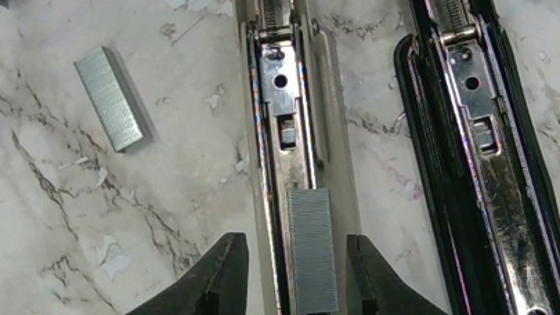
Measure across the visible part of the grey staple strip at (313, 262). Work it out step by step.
Physical span ≈ 3.6 cm
Opposite edges: (308, 190), (317, 312)
Span in pixels = √((317 − 308)² + (312 − 190)²) = 122 px
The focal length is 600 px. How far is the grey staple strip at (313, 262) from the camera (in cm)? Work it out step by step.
Depth = focal length × physical span ÷ span in pixels = 600 × 3.6 ÷ 122 = 17.7 cm
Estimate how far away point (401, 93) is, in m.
0.196
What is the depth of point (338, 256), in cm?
18.6
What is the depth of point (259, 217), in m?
0.196
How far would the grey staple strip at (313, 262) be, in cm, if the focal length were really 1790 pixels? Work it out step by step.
Depth = focal length × physical span ÷ span in pixels = 1790 × 3.6 ÷ 122 = 52.8 cm
